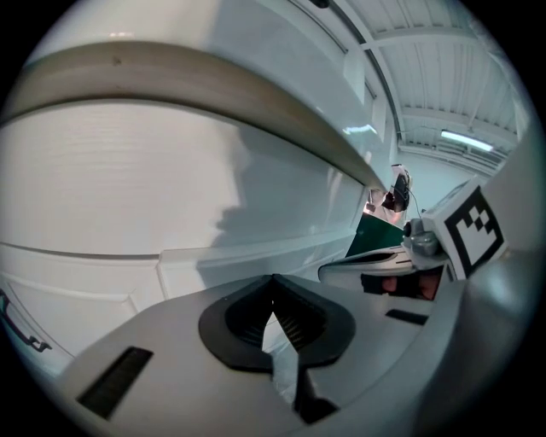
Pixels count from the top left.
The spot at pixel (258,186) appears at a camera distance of 4.1 inches.
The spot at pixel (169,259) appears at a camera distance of 3.0 inches.
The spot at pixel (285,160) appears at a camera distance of 4.3 inches.
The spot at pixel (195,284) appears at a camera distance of 3.5 inches.
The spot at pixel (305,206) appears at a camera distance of 5.3 inches.
